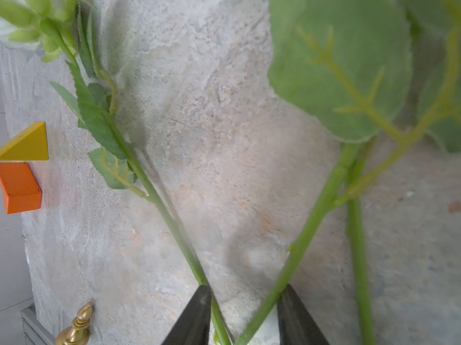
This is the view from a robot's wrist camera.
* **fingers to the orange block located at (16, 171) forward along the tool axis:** 18 centimeters
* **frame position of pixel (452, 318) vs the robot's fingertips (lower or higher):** Lower
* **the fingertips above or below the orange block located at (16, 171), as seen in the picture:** Below
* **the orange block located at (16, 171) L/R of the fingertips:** Left
